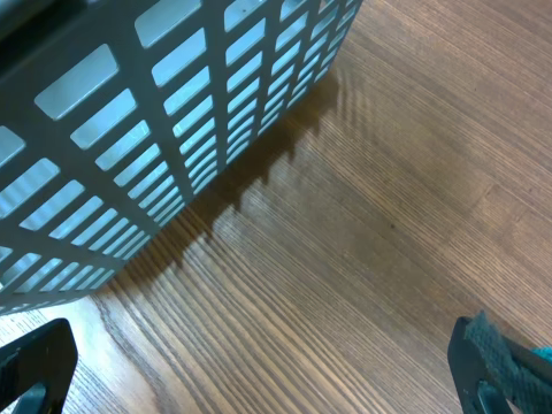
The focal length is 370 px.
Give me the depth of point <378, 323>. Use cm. 31.9 centimetres
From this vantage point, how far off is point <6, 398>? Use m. 0.069 metres
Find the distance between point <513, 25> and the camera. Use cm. 42.3 centimetres
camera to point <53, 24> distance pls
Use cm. 6.8 centimetres
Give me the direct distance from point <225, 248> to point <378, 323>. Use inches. 5.8 inches
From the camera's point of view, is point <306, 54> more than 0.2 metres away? yep
